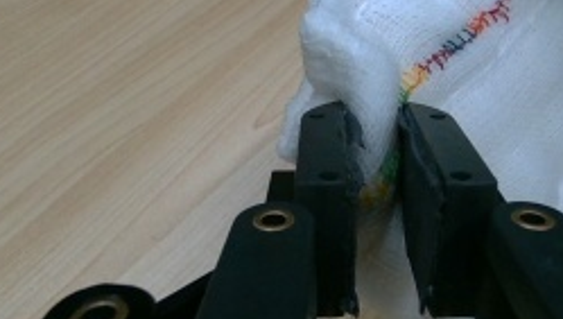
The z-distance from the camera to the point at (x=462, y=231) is 7.5 cm.
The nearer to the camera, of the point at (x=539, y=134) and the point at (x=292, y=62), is the point at (x=539, y=134).
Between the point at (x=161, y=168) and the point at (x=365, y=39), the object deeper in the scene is the point at (x=161, y=168).
